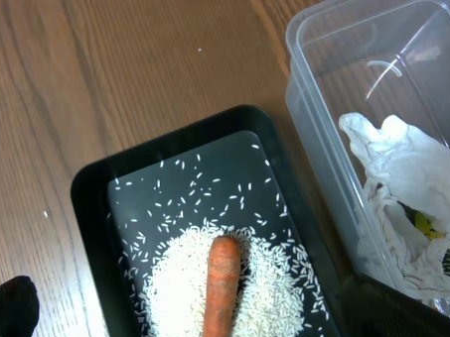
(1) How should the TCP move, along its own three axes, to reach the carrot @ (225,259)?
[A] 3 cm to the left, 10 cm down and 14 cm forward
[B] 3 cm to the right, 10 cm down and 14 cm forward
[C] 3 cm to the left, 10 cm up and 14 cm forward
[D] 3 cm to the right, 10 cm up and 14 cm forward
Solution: [B]
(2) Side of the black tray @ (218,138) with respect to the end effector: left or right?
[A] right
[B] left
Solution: [A]
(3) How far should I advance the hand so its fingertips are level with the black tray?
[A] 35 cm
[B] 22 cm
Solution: [B]
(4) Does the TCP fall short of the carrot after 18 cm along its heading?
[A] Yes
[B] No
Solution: [B]
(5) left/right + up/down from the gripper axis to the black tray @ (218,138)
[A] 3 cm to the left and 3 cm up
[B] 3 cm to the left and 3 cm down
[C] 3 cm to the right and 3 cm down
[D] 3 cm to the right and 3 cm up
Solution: [C]
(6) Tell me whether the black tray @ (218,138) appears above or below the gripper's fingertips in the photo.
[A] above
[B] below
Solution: [A]
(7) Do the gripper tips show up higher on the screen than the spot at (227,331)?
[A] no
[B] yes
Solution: [B]
